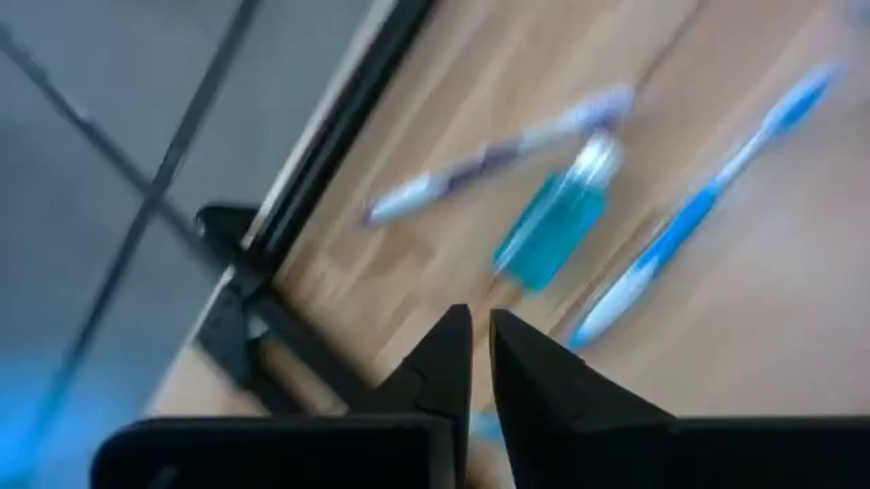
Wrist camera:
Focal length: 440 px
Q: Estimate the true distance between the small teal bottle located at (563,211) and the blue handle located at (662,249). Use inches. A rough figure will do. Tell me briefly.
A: Around 2 in, point to point.
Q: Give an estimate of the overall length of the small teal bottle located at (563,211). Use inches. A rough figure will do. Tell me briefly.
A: Roughly 4 in.
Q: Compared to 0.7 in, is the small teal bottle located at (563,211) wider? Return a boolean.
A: True
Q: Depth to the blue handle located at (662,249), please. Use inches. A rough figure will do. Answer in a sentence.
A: It's roughly 9 in from the lens.
